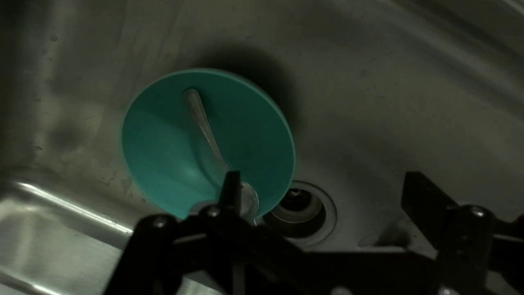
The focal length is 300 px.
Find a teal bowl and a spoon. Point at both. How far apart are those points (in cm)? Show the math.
Teal bowl: pixel (177, 173), depth ≈ 35.7 cm
Spoon: pixel (191, 96), depth ≈ 31.1 cm
Difference across the image ≈ 8.8 cm
Depth difference = 35.7 - 31.1 = 4.6 cm
Total distance = √(difference across the image² + depth difference²) = √(8.8² + 4.6²) = 9.9 cm
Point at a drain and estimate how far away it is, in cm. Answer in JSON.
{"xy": [301, 219], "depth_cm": 41.1}
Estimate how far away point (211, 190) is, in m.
0.372
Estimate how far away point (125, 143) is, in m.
0.298
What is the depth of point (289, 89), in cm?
32.1
